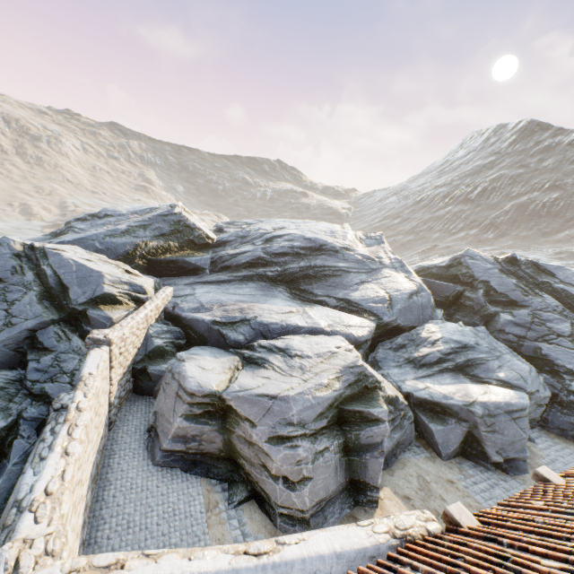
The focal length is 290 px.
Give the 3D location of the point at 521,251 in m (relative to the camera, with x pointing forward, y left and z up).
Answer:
(57.12, -46.68, 7.05)

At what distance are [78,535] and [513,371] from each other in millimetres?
15403

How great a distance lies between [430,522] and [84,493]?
667 cm

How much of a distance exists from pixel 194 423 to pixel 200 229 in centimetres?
1381

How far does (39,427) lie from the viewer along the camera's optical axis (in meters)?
8.82

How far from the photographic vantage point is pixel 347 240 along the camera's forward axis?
19766mm

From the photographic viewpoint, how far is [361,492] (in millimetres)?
8227

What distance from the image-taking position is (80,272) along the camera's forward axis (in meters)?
11.4

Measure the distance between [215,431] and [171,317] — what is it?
6.57m

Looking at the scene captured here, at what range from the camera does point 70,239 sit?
46.9ft

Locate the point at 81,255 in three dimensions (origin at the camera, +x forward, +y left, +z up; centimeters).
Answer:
(1258, 902, 140)

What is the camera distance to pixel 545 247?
60.3m

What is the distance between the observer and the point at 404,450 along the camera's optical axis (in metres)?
10.5

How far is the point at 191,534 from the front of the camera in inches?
266

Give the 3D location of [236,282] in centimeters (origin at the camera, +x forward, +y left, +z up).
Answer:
(1625, 287, 28)

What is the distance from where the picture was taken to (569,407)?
43.0 feet

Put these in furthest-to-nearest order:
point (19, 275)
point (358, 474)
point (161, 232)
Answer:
1. point (161, 232)
2. point (19, 275)
3. point (358, 474)

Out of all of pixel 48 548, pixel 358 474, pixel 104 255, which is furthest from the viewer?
pixel 104 255

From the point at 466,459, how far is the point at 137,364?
41.7 ft

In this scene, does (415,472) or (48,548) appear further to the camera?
(415,472)

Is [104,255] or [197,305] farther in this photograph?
[104,255]

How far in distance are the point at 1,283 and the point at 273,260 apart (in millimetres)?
11842

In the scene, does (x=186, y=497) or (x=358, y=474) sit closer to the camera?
(x=186, y=497)
